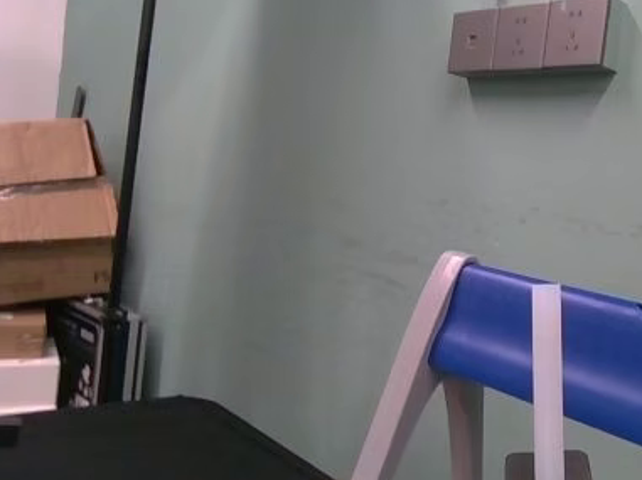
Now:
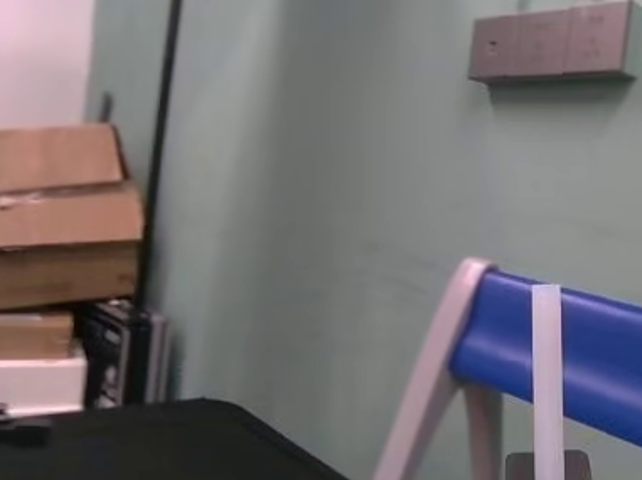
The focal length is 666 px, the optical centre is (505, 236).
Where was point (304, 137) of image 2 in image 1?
[282, 131]
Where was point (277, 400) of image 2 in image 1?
[256, 397]
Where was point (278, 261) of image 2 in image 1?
[257, 258]
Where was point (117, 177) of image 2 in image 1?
[91, 173]
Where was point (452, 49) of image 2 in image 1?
[432, 43]
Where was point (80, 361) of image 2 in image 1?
[53, 360]
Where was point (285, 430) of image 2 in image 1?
[265, 427]
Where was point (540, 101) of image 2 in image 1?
[520, 96]
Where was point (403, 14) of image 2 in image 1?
[382, 7]
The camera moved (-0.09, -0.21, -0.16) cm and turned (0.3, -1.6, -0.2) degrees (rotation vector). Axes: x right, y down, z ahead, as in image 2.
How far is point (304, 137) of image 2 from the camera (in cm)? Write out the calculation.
Match in image 1: (282, 131)
Lens distortion: small
Without the rotation = (282, 131) rotated by (-0.3, 1.6, 0.2) degrees = (303, 135)
Disparity in y = 135 − 137 = -2 px, too small to triangulate
Depth ≈ 132.9 cm
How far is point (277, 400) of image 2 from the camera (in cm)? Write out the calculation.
Match in image 1: (256, 397)
Lens distortion: small
Without the rotation = (256, 397) rotated by (-0.3, 1.6, 0.2) degrees = (276, 398)
Disparity in y = 398 − 400 = -2 px, too small to triangulate
Depth ≈ 134.9 cm
